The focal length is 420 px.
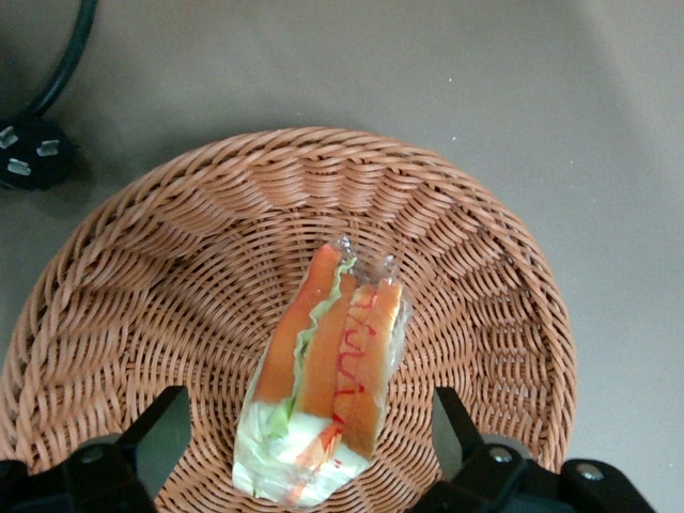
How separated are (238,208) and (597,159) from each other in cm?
24.6

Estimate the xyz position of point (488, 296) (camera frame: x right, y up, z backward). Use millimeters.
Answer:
(87, -21, -249)

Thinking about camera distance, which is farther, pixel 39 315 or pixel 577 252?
pixel 577 252

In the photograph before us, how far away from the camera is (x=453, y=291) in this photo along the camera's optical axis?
0.26 meters

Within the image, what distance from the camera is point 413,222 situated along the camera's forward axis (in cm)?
24.0

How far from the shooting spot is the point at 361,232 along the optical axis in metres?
0.25

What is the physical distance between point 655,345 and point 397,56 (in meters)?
0.29

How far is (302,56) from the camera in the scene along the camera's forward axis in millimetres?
241

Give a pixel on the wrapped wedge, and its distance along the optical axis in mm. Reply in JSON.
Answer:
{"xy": [322, 386], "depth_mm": 155}

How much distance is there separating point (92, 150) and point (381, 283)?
17.2 cm

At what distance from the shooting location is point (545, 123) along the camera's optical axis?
0.28 meters

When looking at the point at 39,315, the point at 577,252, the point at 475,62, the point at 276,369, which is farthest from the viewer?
the point at 577,252

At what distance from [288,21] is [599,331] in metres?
0.30

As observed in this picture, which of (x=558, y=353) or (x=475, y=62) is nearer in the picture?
(x=558, y=353)

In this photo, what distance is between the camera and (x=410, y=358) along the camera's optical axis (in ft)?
0.83

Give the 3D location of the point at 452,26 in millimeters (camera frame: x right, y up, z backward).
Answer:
(67, 147, -256)

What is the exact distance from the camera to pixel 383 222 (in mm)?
251

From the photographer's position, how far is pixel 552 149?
0.916 ft
